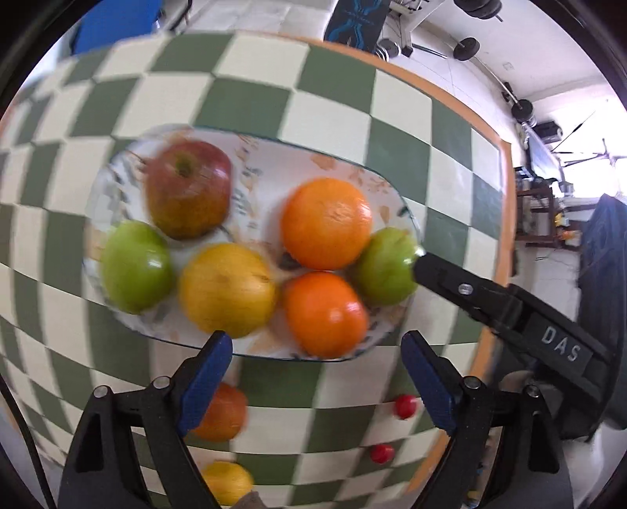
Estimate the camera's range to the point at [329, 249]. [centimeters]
15.2 cm
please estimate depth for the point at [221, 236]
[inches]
6.9 in
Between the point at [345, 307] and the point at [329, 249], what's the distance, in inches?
1.5 in
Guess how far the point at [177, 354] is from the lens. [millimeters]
178 mm
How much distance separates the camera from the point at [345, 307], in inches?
5.9 in
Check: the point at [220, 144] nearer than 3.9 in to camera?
no
